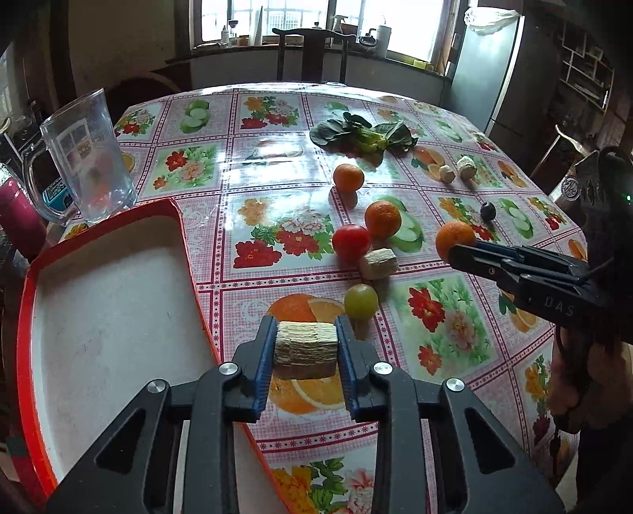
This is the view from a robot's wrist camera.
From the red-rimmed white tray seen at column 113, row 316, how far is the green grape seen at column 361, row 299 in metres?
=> 0.203 metres
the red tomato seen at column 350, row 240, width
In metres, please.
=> 0.032 metres
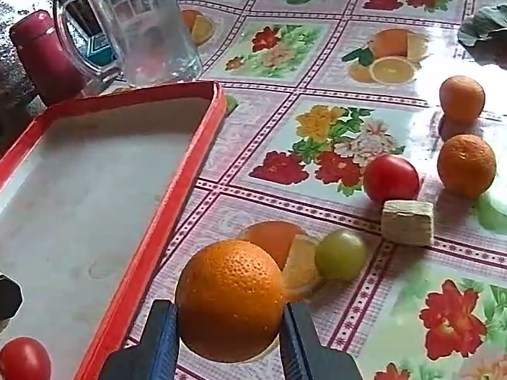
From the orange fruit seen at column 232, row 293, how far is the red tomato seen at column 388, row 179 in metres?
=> 0.155 metres
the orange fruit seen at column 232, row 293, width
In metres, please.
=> 0.028 metres
